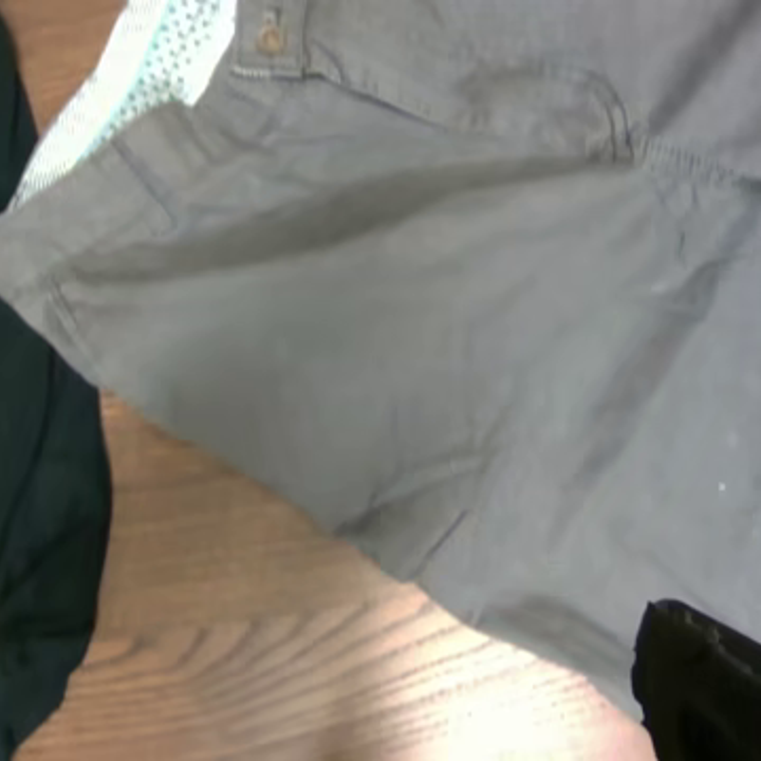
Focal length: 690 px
1. Find the depth of the grey cloth at column 504, row 275.
Options: 721mm | 363mm
363mm
2. What's the lateral misalignment of the grey cloth at column 504, row 275 relative to the jaws?
Options: 99mm right | 99mm left
99mm right
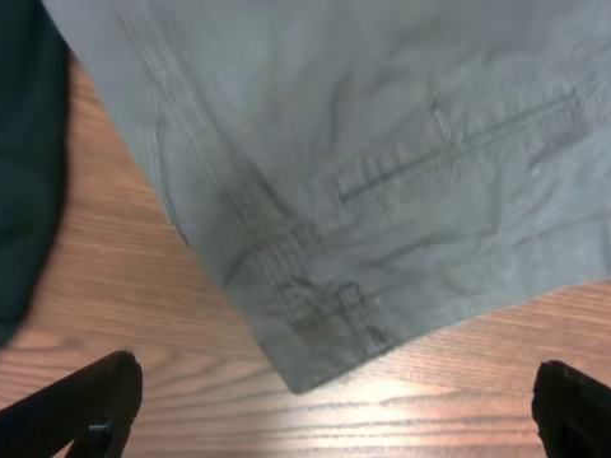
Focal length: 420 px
3. Find the depth of the grey cloth at column 421, row 159.
Options: 132mm | 694mm | 230mm | 400mm
230mm
4. What's the lateral misalignment of the grey cloth at column 421, row 159 relative to the jaws?
Options: 45mm left | 45mm right
45mm right
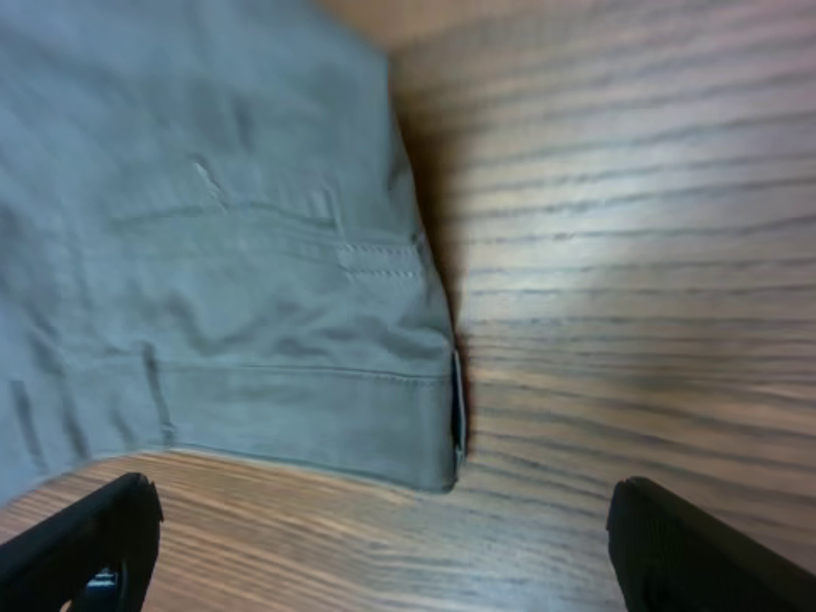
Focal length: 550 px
5. Find the depth of the grey cloth at column 140, row 274.
Options: 422mm | 252mm | 90mm | 151mm
252mm
6. What's the lateral misalignment of the grey cloth at column 140, row 274 relative to the jaws?
Options: 112mm left | 112mm right
112mm left
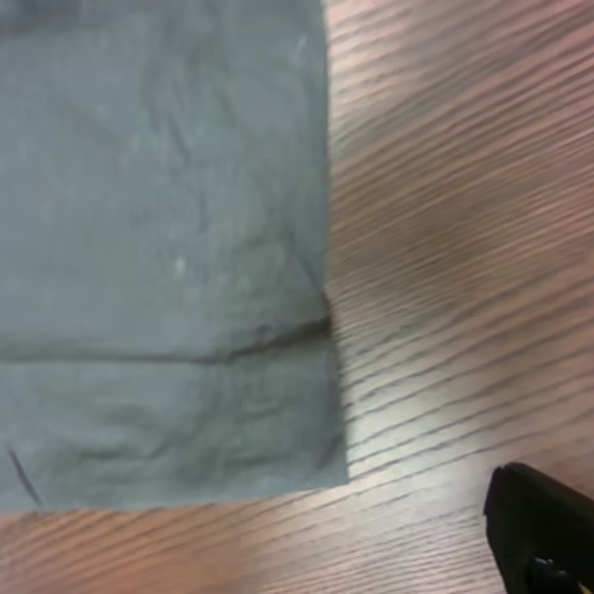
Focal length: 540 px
7. Find the depth of the grey cloth at column 22, row 208.
Options: 42mm | 263mm | 77mm | 142mm
263mm
8. What's the lateral misalignment of the grey cloth at column 22, row 208 relative to the jaws?
Options: 107mm left | 107mm right
107mm left
